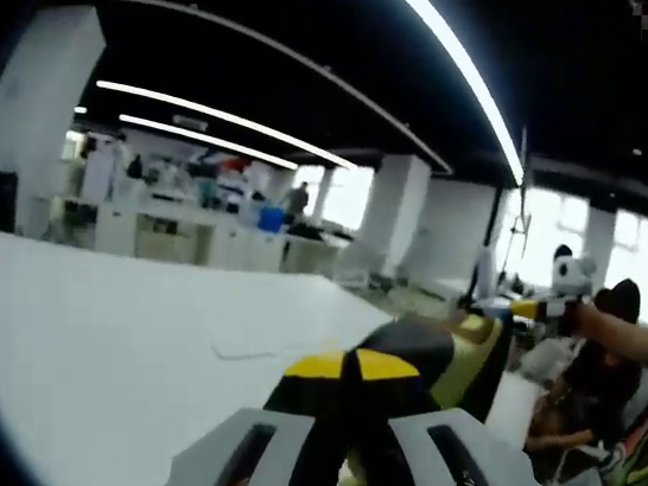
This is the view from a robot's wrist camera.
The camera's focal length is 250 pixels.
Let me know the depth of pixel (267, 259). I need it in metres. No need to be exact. 2.57 metres
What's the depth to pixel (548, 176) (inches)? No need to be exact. 123 inches
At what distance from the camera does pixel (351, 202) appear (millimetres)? 5670 millimetres
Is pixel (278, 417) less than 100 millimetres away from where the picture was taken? yes
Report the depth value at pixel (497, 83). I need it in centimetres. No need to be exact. 185 centimetres
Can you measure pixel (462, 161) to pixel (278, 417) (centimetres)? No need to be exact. 508 centimetres
